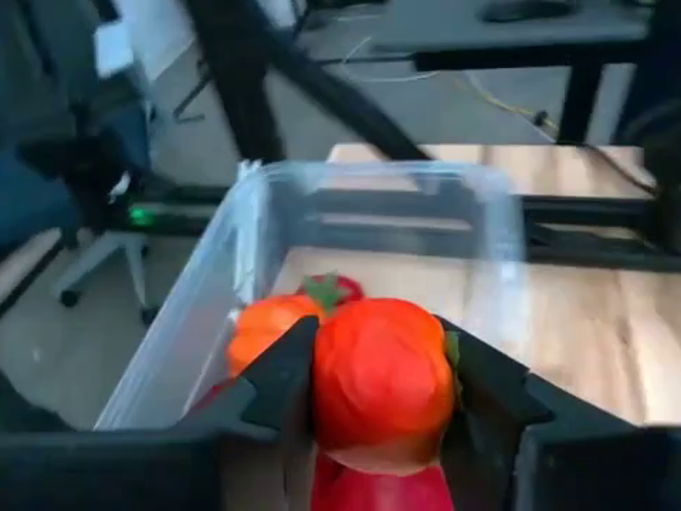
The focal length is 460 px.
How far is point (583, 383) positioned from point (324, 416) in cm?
32.7

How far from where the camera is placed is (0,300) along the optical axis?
172.9 centimetres

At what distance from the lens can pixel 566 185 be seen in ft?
1.62

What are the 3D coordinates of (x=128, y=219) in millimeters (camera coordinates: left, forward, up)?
(265, 571, 45)

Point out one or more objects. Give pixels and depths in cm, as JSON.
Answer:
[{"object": "red tomato", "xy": [385, 382], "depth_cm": 7.8}, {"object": "basket", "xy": [297, 199], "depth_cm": 36.6}]

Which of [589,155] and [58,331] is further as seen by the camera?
[58,331]

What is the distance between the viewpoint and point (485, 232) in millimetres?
274

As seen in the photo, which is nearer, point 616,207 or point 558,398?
point 558,398

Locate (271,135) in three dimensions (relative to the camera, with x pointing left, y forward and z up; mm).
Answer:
(59, 393, 102)

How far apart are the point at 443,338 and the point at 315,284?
0.28 m

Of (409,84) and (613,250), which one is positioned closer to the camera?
(613,250)

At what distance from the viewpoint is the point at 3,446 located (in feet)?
0.11

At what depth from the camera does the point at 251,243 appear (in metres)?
0.34

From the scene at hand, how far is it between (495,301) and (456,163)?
0.11 metres

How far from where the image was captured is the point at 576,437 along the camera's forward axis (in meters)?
0.05

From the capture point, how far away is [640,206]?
419 mm

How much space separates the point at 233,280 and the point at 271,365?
251 millimetres

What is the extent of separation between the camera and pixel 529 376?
74 mm
